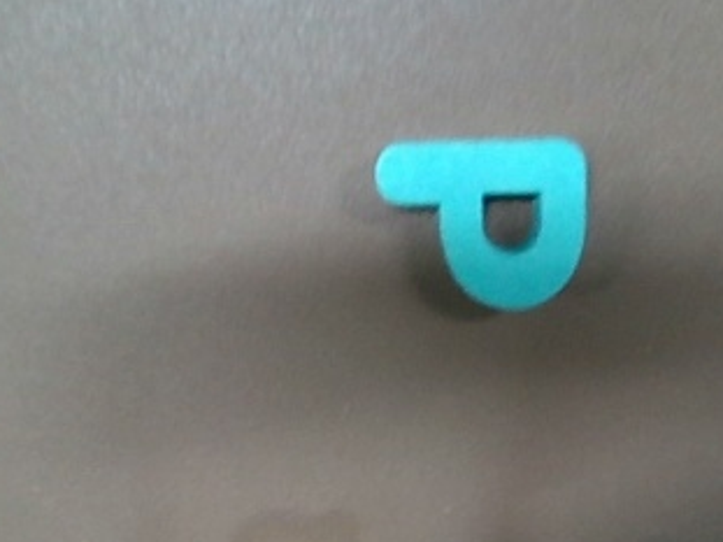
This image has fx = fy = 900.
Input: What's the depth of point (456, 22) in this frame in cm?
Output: 13.9 cm
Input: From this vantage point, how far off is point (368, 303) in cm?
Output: 14.5 cm
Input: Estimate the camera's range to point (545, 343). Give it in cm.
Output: 14.4 cm
